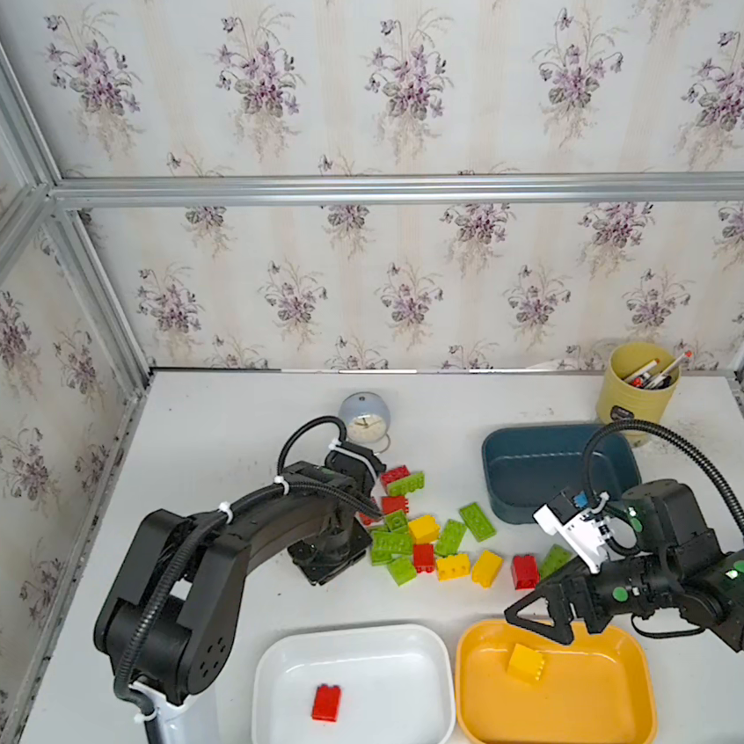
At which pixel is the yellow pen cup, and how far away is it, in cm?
(639, 378), 109.8 cm
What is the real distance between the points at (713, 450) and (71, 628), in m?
1.068
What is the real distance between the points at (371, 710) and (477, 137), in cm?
83.9
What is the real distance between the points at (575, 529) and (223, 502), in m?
0.373
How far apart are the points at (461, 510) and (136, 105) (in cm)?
77.7
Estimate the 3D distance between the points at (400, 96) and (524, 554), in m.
0.699
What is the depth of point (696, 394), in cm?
123.0
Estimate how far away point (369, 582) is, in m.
0.968
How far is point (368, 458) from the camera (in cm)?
82.2
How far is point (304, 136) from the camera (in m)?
0.980
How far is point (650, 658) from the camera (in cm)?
88.7
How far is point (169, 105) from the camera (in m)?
0.945
